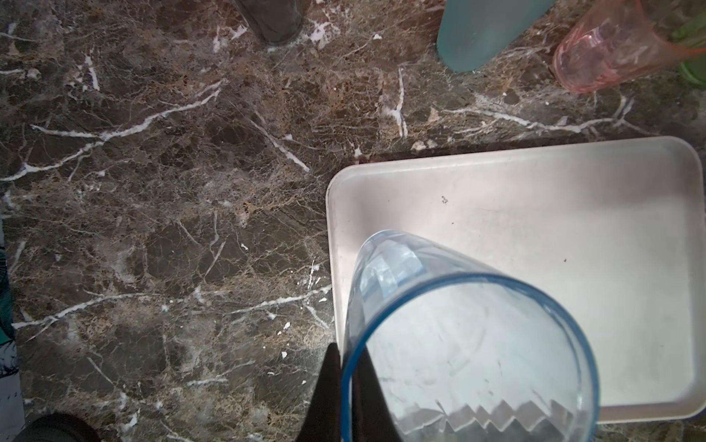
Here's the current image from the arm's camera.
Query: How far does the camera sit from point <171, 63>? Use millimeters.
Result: 284
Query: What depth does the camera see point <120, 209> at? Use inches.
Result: 11.3
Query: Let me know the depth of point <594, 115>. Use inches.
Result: 10.5
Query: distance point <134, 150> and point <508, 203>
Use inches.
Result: 16.7
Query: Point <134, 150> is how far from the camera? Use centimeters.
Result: 28.6
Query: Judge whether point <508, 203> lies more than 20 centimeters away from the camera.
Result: yes
